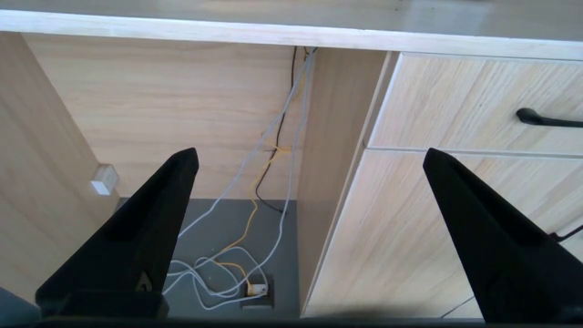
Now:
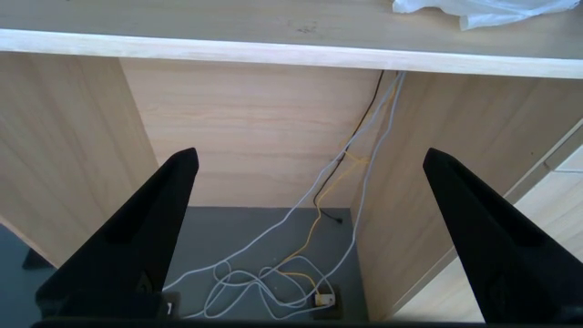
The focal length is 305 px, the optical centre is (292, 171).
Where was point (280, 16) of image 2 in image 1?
out of view
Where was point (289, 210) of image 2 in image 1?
[233, 201]
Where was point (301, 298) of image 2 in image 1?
[232, 287]
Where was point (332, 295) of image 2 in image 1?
[265, 285]
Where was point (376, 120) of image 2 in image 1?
[300, 109]
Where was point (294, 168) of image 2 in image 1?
[230, 158]
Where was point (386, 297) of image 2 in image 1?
[306, 286]
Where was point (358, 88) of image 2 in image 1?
[277, 77]
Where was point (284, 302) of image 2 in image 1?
[215, 292]
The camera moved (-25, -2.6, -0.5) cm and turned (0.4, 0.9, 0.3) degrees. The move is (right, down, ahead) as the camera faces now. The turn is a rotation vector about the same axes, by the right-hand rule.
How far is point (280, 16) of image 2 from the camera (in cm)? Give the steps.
In image 1: out of view, so can't triangulate
Depth by eye ≈ 28.5 cm
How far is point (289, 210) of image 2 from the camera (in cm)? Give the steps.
In image 1: (233, 201)
Lens distortion: small
Corrected for the turn = (233, 201) rotated by (-0.4, -0.9, -0.3) degrees = (228, 204)
Shift in x = 228 - 289 = -61 px
Pixels from centre = 228 - 292 = -64 px
Depth = (focal length × move right - pixels from centre × move ahead) / shift = (305 × (-25) - (-64) × (-0.5)) / (-61) = (-7625 - 32) / (-61) = -7657 / (-61) = 125.5 cm
